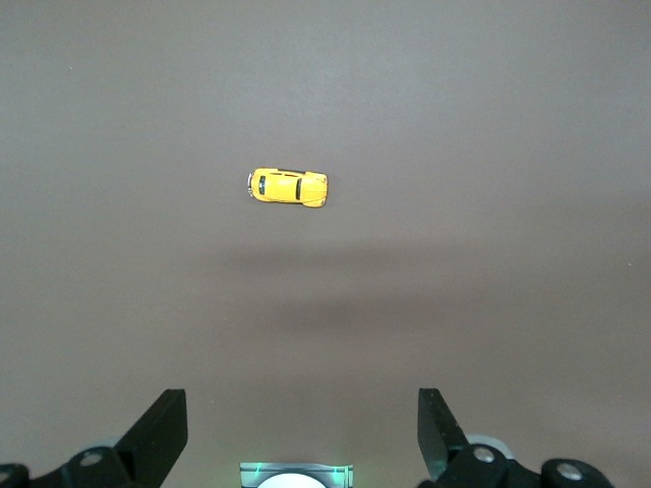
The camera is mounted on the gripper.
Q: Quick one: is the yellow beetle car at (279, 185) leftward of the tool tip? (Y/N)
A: Y.
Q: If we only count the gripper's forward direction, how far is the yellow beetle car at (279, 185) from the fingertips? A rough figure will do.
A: Roughly 0.37m ahead of the tips.
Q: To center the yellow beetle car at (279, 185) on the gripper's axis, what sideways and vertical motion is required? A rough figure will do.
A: It's 0.06m left and 0.11m up.
